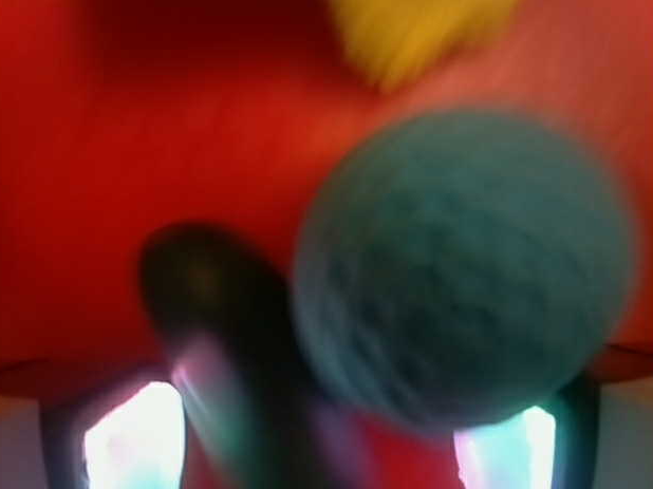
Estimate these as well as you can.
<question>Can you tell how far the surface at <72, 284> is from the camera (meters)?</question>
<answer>0.066 m.</answer>
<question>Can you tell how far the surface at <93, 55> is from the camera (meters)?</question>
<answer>0.059 m.</answer>
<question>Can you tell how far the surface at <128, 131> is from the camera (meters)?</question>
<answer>0.061 m.</answer>
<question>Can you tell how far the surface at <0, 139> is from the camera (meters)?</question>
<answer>0.062 m.</answer>
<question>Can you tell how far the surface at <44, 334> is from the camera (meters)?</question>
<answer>0.067 m.</answer>
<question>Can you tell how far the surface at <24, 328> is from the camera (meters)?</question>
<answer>0.067 m.</answer>
